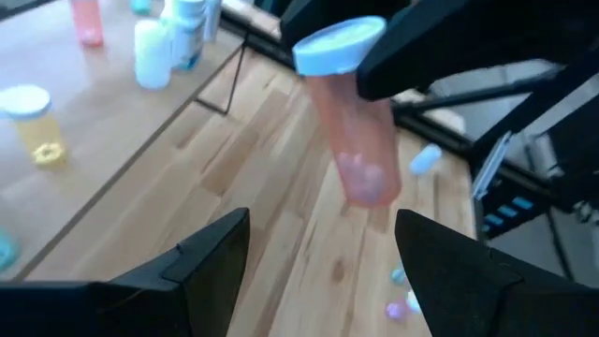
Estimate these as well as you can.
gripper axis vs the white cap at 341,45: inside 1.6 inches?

no

